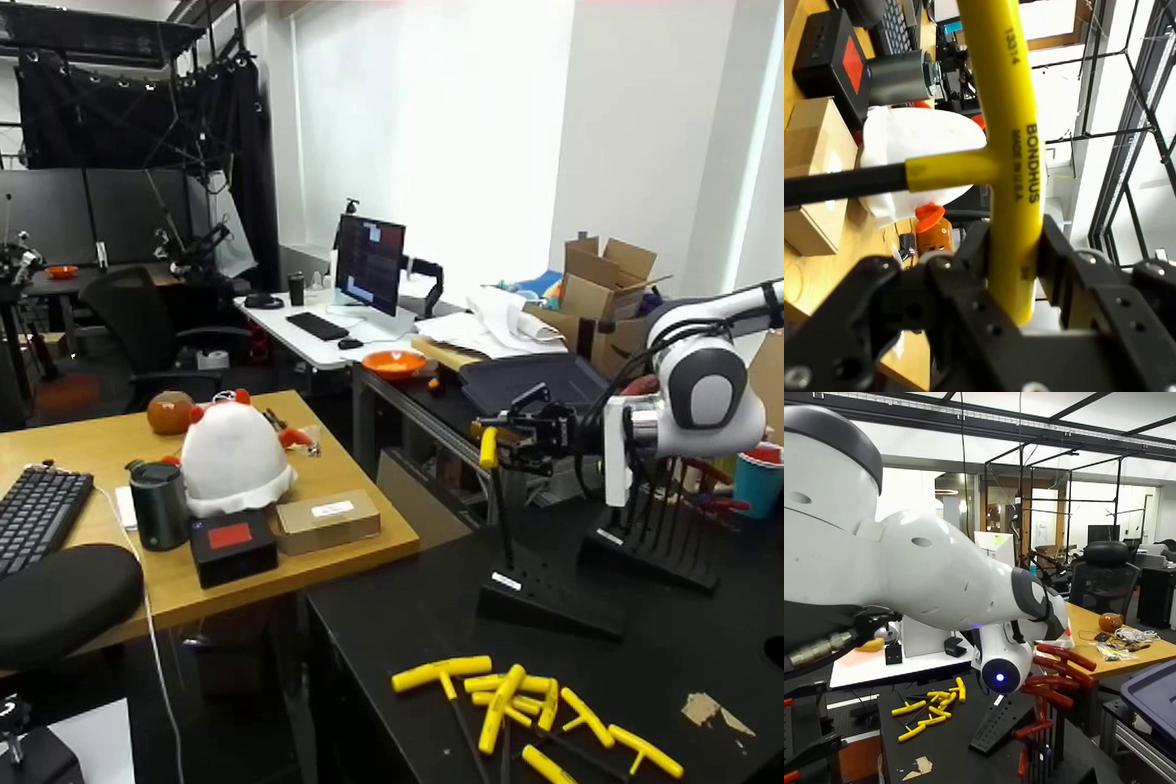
Relative to the camera, point (x=900, y=246) sits at a depth of 0.8 meters.
Seen from the camera, point (x=784, y=53) lies at a depth of 0.4 meters.
The estimated depth of point (x=1085, y=52) from the camera is 4.7 meters.
